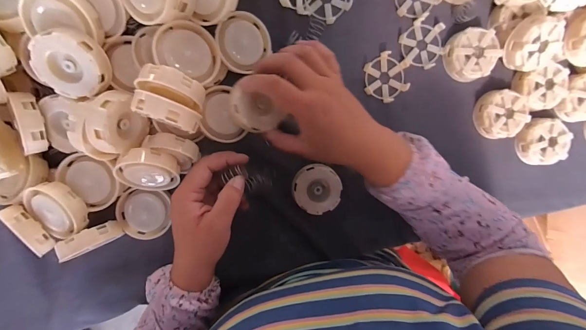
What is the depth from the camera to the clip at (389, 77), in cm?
38.4
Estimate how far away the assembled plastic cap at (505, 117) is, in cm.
40.4
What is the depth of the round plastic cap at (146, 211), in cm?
36.3
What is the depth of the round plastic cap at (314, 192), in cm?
38.3
